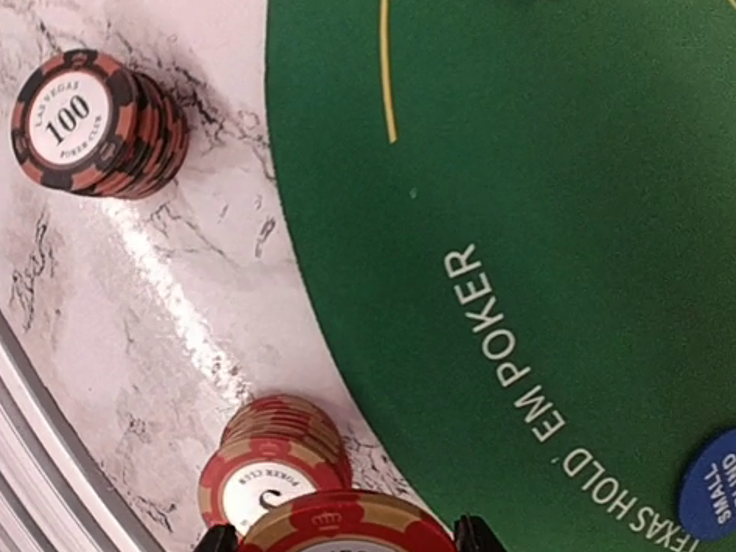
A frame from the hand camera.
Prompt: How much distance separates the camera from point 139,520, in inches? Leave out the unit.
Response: 6.7

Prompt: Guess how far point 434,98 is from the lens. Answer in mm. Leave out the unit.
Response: 159

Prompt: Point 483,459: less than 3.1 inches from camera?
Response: No

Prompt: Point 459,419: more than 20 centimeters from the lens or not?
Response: No

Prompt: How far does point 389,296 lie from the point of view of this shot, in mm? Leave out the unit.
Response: 163

